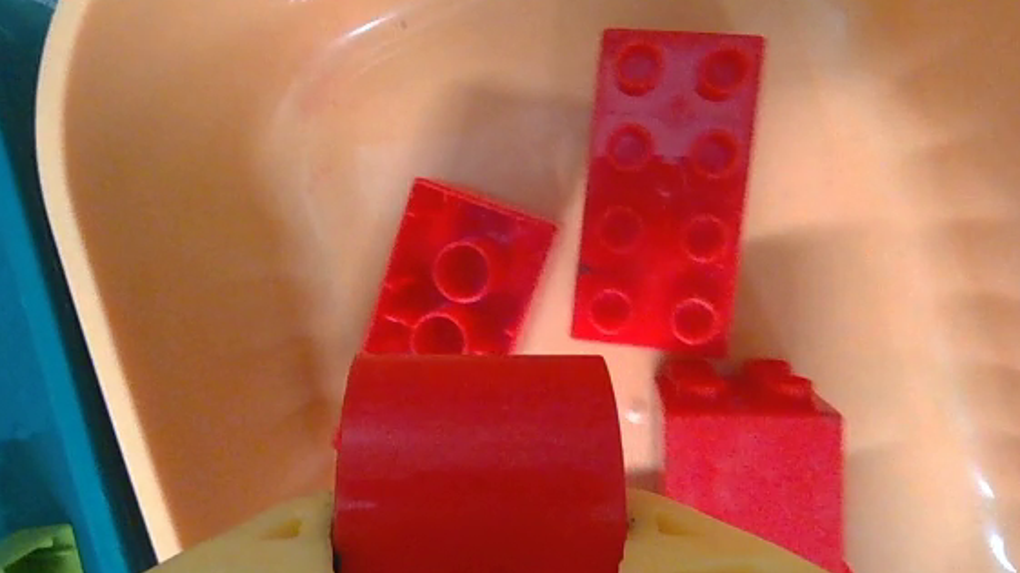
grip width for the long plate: 3.1 cm
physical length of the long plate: 6.2 cm
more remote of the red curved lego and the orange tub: The orange tub
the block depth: 13.1 cm
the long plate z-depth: 14.1 cm
